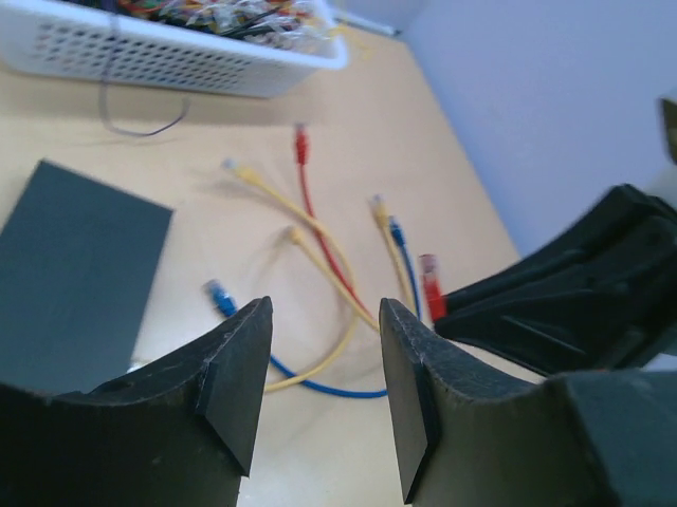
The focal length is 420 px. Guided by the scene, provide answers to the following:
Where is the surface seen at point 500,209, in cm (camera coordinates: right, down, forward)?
(30.6, -9.6, 79.2)

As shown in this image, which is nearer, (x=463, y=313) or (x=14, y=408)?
(x=14, y=408)

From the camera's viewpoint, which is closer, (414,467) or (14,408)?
(14,408)

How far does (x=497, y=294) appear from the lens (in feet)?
0.735

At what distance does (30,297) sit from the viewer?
0.260 meters

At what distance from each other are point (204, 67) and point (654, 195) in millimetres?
373

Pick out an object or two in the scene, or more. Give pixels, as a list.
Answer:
- blue patch cable (317, 388)

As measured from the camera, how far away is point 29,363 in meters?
0.246

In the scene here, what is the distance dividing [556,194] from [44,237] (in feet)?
2.418

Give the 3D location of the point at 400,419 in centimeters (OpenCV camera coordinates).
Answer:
(1.4, 3.8, 9.9)

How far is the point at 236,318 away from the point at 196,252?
0.271 metres

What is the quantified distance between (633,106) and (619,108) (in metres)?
0.018

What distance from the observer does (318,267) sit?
45.4 cm

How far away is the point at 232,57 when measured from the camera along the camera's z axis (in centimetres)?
38.2

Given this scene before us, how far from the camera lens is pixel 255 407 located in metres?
0.121

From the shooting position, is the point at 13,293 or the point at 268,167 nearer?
the point at 13,293

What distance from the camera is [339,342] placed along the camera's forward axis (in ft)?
1.408

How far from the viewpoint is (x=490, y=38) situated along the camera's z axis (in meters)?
0.748
